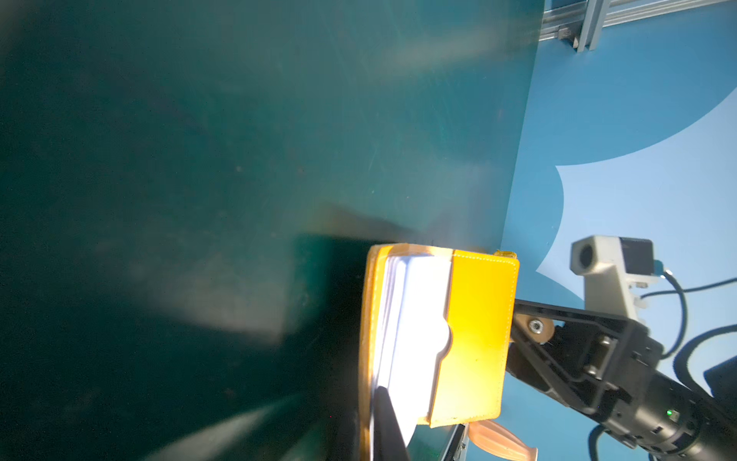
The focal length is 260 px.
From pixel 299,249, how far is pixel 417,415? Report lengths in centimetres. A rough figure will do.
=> 10 cm
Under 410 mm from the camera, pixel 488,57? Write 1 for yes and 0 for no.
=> 1
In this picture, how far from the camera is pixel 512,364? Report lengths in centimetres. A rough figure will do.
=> 21 cm
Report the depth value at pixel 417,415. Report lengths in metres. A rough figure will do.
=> 0.13 m
